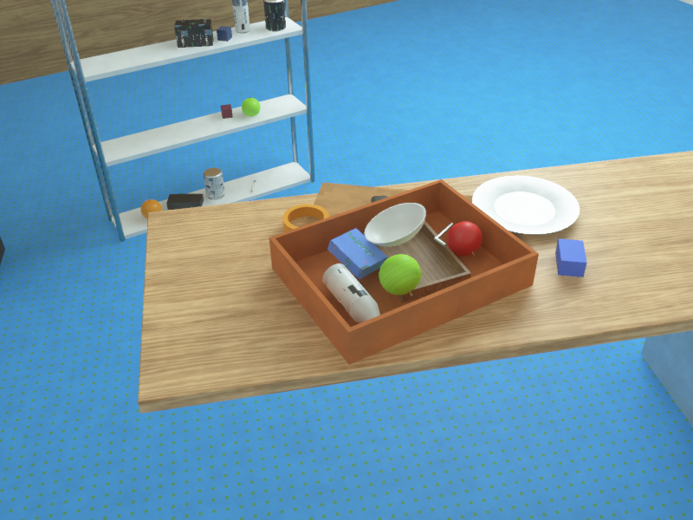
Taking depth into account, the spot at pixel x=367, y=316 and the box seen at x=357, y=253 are 0.15 m apart.
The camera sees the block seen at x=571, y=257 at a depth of 1.36 m.
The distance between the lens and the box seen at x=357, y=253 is 1.33 m.
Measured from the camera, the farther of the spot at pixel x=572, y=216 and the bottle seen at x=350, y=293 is the spot at pixel x=572, y=216.
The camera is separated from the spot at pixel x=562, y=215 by 1.52 m.
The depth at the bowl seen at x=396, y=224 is 1.41 m.
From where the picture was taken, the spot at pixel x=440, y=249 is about 1.43 m away.
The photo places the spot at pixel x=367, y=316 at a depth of 1.23 m.
